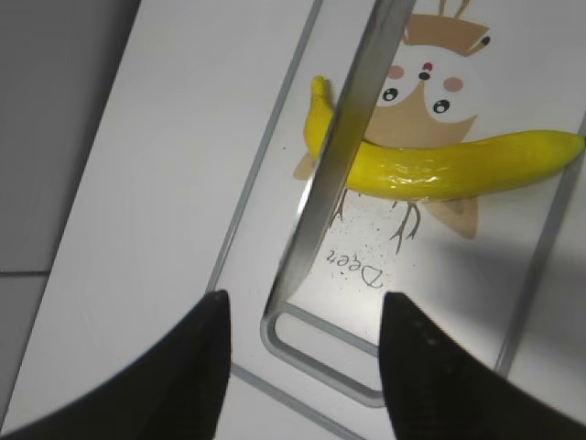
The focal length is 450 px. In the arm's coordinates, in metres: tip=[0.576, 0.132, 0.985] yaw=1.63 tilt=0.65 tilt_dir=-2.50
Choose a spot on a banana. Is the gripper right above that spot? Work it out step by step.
Banana: at (511, 160)
Spot straight below the gripper: (418, 303)
Offset right in the picture: about 0.062 m
Offset up in the picture: about 0.086 m
Picture right, in the arm's axes = (cos(yaw), sin(yaw)) = (cos(1.63), sin(1.63)) = (-0.059, 0.998)
Picture up, in the arm's axes = (-sin(yaw), cos(yaw)) = (-0.998, -0.059)
Move = offset right * picture right + offset up * picture up = 0.062 * (-0.059, 0.998) + 0.086 * (-0.998, -0.059) = (-0.089, 0.057) m
Target = tip + move = (0.576, 0.132) + (-0.089, 0.057) = (0.487, 0.189) m
Length of the move = sqrt((-0.089)^2 + 0.057^2) = 0.106 m
Lined up (within 0.02 m)? 0.106 >= 0.02, so no
